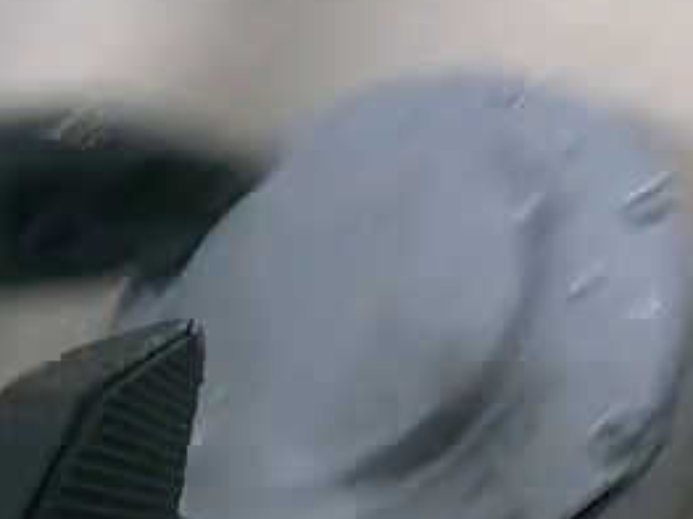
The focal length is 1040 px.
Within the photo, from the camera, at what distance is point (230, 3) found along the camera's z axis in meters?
0.258

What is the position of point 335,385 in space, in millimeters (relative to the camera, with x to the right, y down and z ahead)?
(-1, 17, 139)

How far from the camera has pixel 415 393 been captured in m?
0.132

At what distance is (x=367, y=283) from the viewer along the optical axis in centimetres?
14.5

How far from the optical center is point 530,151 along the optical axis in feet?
0.481

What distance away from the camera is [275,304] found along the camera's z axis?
152mm

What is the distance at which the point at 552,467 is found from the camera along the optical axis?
0.125 metres

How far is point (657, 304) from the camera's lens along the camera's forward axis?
0.425ft

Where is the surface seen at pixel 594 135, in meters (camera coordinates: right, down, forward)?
(0.035, -0.018, 0.145)

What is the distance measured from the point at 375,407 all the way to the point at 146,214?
0.049 m

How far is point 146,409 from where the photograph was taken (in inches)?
3.43

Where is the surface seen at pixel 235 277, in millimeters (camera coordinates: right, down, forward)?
(-16, 3, 159)

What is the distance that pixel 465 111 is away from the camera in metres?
0.155
